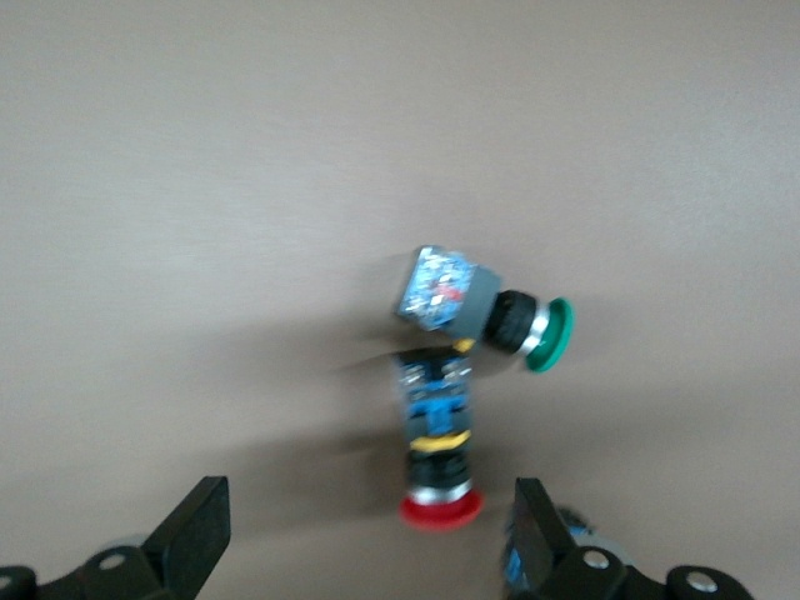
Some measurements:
If the hand keeps moving straight where it points, how far until the fingertips are level with the green button @ (488, 316)?
(A) 6 cm (B) 13 cm (C) 26 cm
Answer:
(A) 6 cm
If the hand keeps moving straight where it points, how far until the fingertips are level with the red button @ (436, 456)?
(A) 7 cm (B) 3 cm (C) 10 cm (D) 5 cm
Answer:
(D) 5 cm
can u tell if the green button @ (488, 316) is left or right of gripper
(A) right (B) left
Answer:
(A) right
aim check on the red button @ (436, 456), tolerance 1 cm
(A) Yes (B) No
Answer:
(B) No
